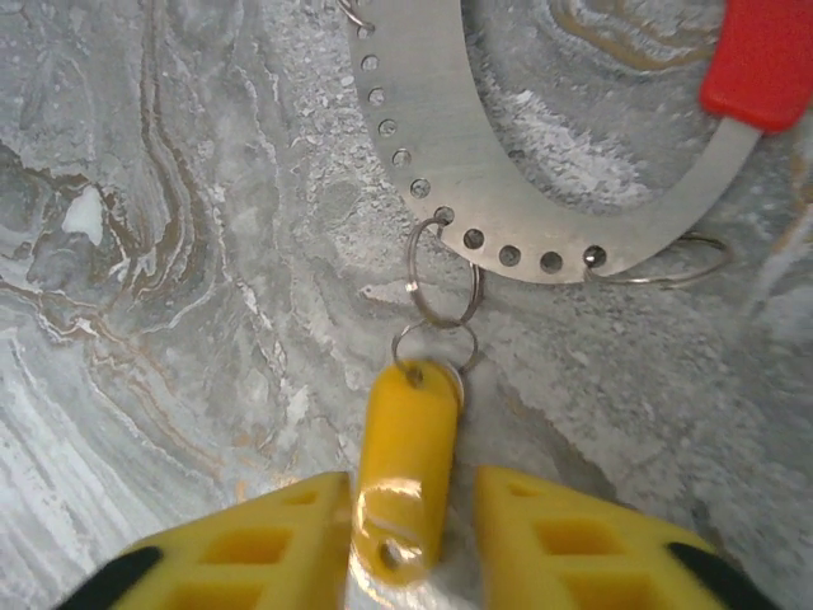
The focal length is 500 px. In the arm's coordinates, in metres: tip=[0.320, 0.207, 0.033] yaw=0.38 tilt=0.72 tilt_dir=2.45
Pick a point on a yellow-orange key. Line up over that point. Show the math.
Yellow-orange key: at (416, 399)
Spot straight below the gripper: (424, 488)
Error right in the picture ≈ -0.003 m
Error up in the picture ≈ 0.017 m
Picture right, in the arm's axes = (cos(yaw), sin(yaw)) = (cos(0.38), sin(0.38)) = (0.929, 0.371)
Picture up, in the arm's axes = (-sin(yaw), cos(yaw)) = (-0.371, 0.929)
Move = error right · picture right + error up · picture up = -0.003 · (0.929, 0.371) + 0.017 · (-0.371, 0.929) = (-0.009, 0.015) m
Target = tip + move = (0.320, 0.207) + (-0.009, 0.015) = (0.311, 0.222) m
Length of the move = √((-0.009)² + 0.015²) = 0.017 m
Lined up to begin with (within 0.02 m)? 0.017 < 0.02, so yes
